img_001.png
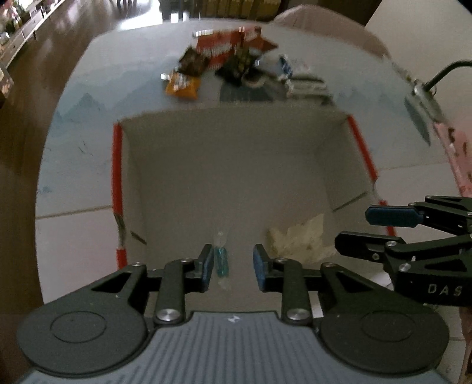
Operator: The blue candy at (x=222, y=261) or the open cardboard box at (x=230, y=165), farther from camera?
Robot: The open cardboard box.
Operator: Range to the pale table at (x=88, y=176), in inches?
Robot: About 10.4 inches.
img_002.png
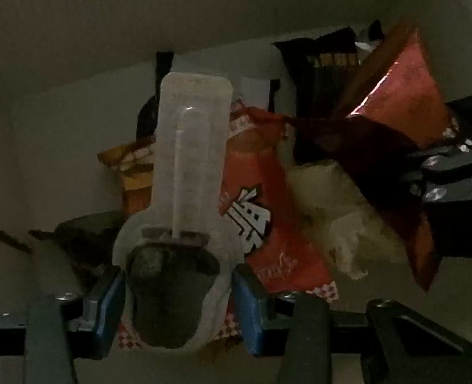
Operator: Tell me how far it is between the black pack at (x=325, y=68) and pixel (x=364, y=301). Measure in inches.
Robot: About 5.3 inches.
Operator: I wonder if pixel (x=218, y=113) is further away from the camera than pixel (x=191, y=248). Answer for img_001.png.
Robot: No.
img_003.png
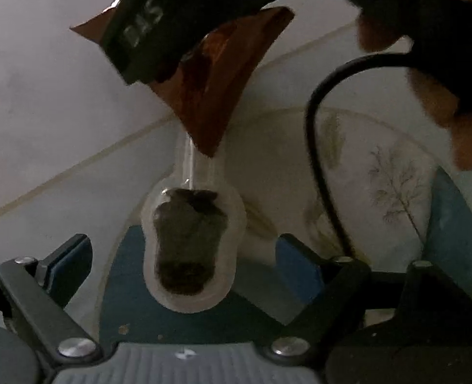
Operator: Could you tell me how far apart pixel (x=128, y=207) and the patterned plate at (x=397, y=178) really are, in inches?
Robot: About 6.4 inches.
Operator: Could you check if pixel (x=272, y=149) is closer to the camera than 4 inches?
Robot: No.
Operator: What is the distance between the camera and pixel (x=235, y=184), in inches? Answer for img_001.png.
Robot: About 11.6 inches.
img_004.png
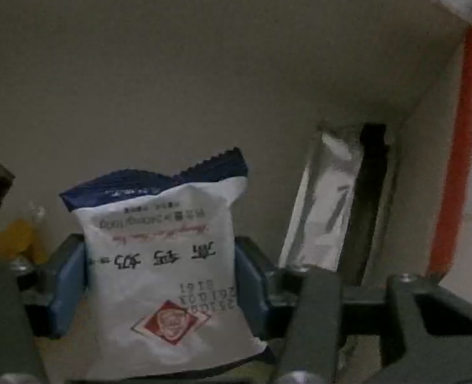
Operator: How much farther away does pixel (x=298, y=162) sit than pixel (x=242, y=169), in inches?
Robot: About 4.0 inches.
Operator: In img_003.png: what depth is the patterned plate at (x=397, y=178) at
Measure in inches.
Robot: About 8.5 inches.
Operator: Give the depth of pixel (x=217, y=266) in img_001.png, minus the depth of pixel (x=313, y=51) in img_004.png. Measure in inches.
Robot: 1.6 inches.
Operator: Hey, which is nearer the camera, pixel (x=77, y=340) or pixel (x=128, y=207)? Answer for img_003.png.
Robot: Pixel (x=77, y=340).
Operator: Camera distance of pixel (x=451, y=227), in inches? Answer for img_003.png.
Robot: About 8.5 inches.
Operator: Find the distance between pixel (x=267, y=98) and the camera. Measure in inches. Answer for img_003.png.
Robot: About 8.5 inches.
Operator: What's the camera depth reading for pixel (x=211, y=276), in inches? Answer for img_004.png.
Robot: About 5.6 inches.
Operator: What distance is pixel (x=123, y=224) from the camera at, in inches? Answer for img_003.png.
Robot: About 7.3 inches.
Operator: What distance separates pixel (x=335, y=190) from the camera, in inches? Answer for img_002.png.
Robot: About 8.0 inches.
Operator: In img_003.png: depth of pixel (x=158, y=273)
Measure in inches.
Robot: About 7.2 inches.
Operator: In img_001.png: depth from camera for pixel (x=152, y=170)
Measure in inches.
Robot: About 10.9 inches.
